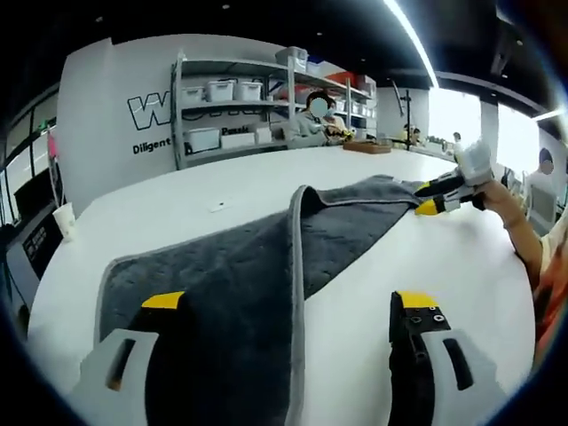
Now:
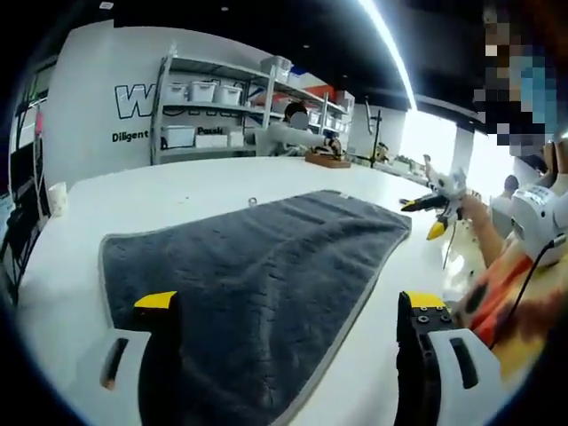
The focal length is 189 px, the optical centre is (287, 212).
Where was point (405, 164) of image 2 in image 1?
[437, 145]
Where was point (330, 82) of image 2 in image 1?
[349, 68]
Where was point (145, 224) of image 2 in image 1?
[161, 248]
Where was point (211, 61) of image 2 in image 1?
[225, 60]
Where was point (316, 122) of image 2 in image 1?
[342, 110]
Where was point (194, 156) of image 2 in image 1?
[221, 157]
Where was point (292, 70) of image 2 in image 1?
[309, 59]
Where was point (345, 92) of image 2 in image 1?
[365, 77]
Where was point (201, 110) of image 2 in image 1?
[222, 110]
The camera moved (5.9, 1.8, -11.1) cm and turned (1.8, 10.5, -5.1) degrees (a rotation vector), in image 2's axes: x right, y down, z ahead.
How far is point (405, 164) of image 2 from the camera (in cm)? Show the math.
In image 1: (437, 145)
Lens distortion: too large to triangulate
Depth by eye ≈ 308.5 cm
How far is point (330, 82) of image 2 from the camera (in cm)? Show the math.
In image 1: (349, 68)
Lens distortion: too large to triangulate
Depth by eye ≈ 414.6 cm
